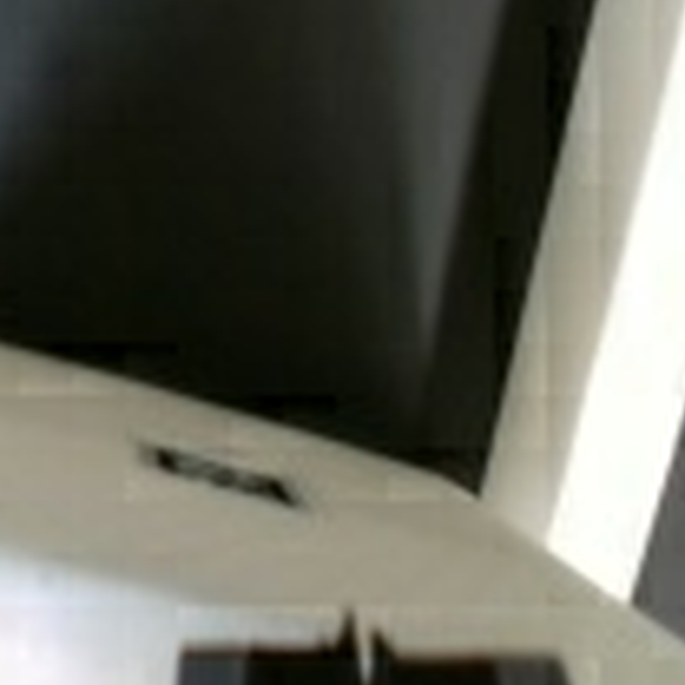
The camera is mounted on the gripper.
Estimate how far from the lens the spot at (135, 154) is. 204 millimetres
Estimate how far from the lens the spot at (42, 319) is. 214 millimetres
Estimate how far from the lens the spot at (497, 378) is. 233 millimetres
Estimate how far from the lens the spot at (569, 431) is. 205 millimetres
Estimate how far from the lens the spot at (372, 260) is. 219 millimetres
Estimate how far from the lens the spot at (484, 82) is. 209 millimetres
